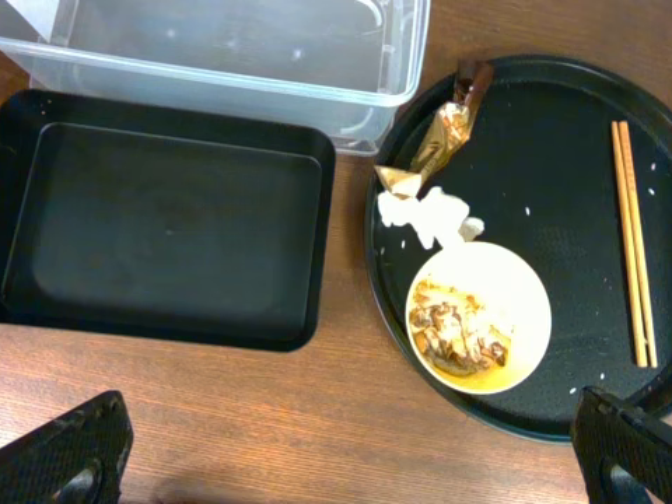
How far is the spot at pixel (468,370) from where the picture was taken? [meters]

0.38 meters

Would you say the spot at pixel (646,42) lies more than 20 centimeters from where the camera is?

Yes

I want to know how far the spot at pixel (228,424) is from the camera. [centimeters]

38 centimeters

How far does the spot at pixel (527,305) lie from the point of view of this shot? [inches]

15 inches

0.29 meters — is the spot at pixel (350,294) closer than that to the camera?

No

